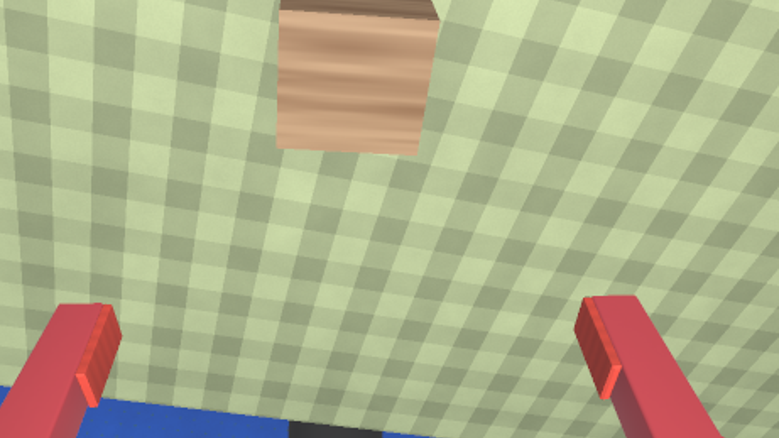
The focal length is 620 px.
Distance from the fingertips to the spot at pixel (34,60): 18.4 cm.
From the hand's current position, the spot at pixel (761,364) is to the right.
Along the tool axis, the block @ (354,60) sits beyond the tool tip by 9.3 cm.
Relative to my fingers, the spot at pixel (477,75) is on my right.
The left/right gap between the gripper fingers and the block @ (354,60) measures 0.3 cm right.
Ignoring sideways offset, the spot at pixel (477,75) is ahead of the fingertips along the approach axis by 14.2 cm.
